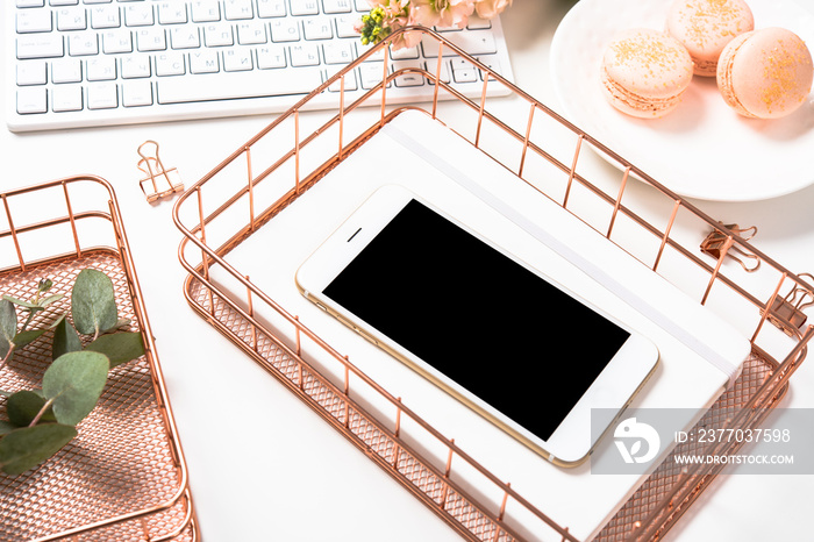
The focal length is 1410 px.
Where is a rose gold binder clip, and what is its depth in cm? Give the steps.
Position in the image: (157, 175)
Opposite edges: (143, 143), (166, 195)
Size in the image = √((166 - 143)² + (195 - 143)²) = 57 px
Actual size ≈ 2.8 cm
Depth = focal length · actual size / size in the image = 1410 · 2.8 / 57 = 69.3 cm
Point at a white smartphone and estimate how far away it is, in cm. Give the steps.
Position in the image: (477, 321)
Opposite edges: (330, 237), (620, 408)
Size in the image = √((620 - 330)² + (408 - 237)²) = 337 px
Actual size ≈ 15.1 cm
Depth = focal length · actual size / size in the image = 1410 · 15.1 / 337 = 63.2 cm
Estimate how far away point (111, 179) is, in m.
0.701
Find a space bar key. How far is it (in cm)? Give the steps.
Position in the image: (236, 85)
Opposite edges: (157, 91), (321, 79)
Size in the image = √((321 - 157)² + (91 - 79)²) = 164 px
Actual size ≈ 8.4 cm
Depth = focal length · actual size / size in the image = 1410 · 8.4 / 164 = 72.2 cm
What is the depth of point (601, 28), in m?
0.737
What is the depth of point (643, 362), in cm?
62.6
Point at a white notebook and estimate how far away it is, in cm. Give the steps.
Position in the image: (532, 242)
Opposite edges: (308, 191), (685, 428)
Size in the image = √((685 - 308)² + (428 - 191)²) = 445 px
Actual size ≈ 20.7 cm
Depth = focal length · actual size / size in the image = 1410 · 20.7 / 445 = 65.6 cm
